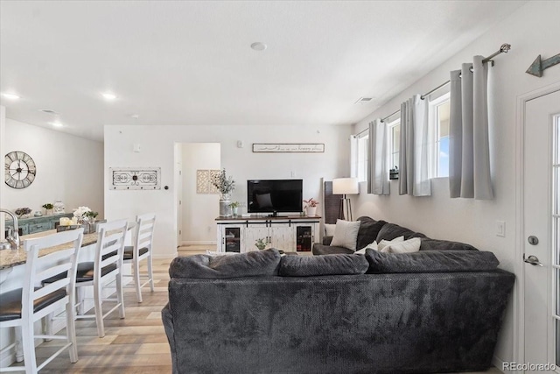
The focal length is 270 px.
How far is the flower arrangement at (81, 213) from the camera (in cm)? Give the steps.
Endpoints: (73, 211), (91, 211)
Real span: about 20.3 cm
Span in the image = 91 - 73 = 18 px
Depth = focal length * real span / span in the image = 270 * 20.3 / 18 = 304.5 cm
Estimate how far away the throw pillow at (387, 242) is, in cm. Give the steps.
Endpoints: (377, 247), (403, 235)
Real span: about 29.2 cm
Span in the image = sqrt((403 - 377)^2 + (247 - 235)^2) = 29 px
Depth = focal length * real span / span in the image = 270 * 29.2 / 29 = 271.9 cm
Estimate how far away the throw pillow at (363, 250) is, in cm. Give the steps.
Endpoints: (354, 253), (376, 241)
Real span: about 24.8 cm
Span in the image = sqrt((376 - 354)^2 + (253 - 241)^2) = 25 px
Depth = focal length * real span / span in the image = 270 * 24.8 / 25 = 267.8 cm
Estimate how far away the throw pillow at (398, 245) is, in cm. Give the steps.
Endpoints: (380, 250), (421, 244)
Real span: about 36.2 cm
Span in the image = sqrt((421 - 380)^2 + (250 - 244)^2) = 41 px
Depth = focal length * real span / span in the image = 270 * 36.2 / 41 = 238.4 cm
